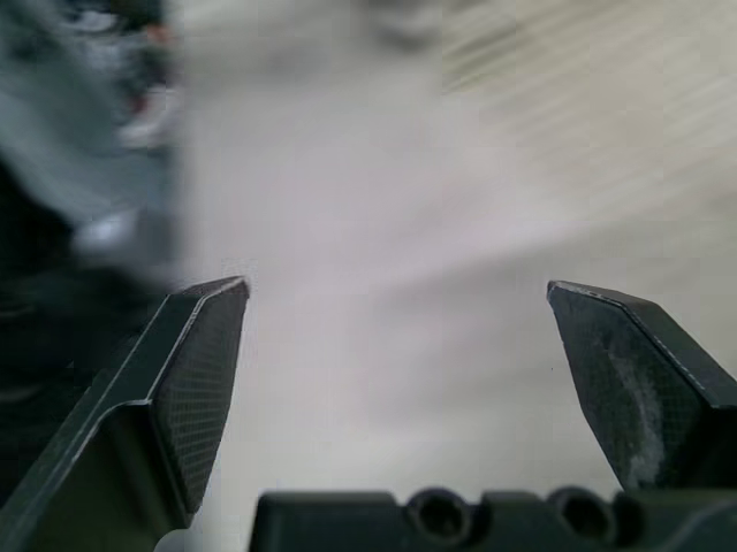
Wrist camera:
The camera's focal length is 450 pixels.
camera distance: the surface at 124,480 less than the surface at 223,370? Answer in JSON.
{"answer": true}
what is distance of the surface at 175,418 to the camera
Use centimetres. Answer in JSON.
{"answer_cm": 6.4}
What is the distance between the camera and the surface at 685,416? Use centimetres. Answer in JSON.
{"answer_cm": 6.2}
